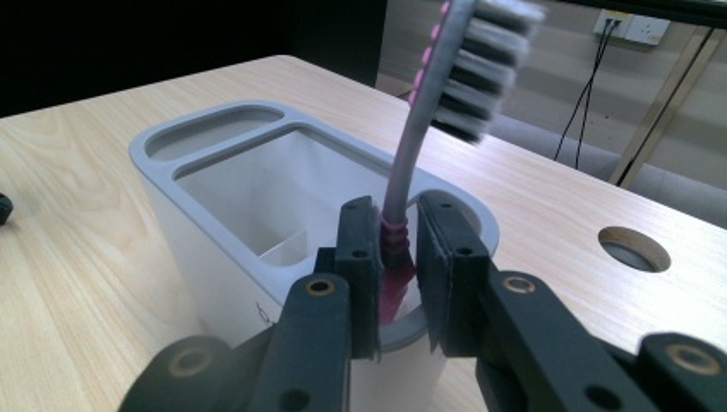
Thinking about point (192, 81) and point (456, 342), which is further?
point (192, 81)

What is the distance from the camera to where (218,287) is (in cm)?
13.8

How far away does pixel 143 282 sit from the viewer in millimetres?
241

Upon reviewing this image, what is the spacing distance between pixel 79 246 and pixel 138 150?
16.4cm

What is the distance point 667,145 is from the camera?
1.137m

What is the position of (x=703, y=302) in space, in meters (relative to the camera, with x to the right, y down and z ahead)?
(0.228, 0.065, 0.248)

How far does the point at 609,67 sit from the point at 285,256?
1305mm

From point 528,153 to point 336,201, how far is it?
278 mm

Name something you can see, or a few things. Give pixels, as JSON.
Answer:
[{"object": "pink toothbrush", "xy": [412, 146]}]

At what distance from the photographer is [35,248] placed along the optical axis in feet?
0.861

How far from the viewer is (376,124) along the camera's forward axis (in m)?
0.432

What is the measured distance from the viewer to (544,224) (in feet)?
0.996

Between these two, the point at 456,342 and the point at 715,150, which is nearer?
the point at 456,342

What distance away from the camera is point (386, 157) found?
0.155 m

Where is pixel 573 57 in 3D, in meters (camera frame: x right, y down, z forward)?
(0.681, -0.478, 1.197)

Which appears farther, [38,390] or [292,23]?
[292,23]

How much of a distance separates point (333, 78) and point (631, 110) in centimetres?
108.0

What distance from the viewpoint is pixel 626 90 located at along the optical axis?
1139mm
